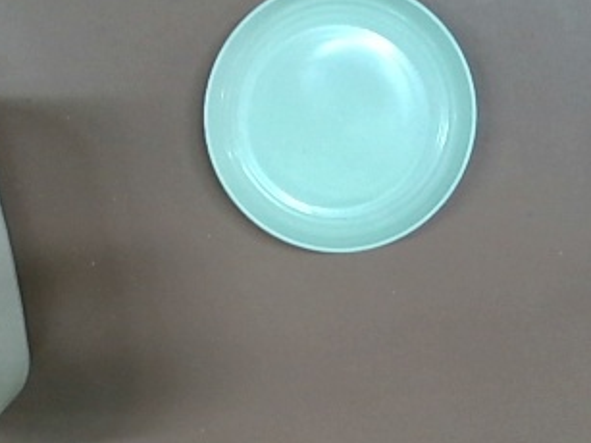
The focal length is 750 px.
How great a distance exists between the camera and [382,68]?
55.4 centimetres

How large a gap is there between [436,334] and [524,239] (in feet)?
0.34

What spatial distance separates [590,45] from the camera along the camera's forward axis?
56.2 cm

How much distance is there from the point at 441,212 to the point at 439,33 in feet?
0.45

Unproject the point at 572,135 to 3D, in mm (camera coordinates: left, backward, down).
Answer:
(-213, -574, -66)

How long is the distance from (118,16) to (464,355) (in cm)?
37.7

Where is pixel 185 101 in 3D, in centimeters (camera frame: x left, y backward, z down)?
(8.3, -56.4, -9.1)

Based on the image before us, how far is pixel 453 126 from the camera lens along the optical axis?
0.56 meters

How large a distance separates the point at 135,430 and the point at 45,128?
253 mm

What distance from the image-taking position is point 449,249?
1.927 ft

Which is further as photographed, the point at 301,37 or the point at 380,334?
the point at 380,334

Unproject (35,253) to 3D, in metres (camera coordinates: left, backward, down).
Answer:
(0.203, -0.582, 0.025)

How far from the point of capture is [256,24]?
538 millimetres

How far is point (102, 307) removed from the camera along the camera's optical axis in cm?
59.0

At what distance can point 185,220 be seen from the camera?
58.0 cm

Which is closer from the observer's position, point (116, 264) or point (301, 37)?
point (301, 37)

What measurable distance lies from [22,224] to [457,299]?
34.6cm

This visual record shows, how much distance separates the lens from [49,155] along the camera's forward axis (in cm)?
56.8

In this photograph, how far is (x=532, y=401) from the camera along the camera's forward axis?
61.0cm

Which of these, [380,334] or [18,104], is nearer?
[18,104]

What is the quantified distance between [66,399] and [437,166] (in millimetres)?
349
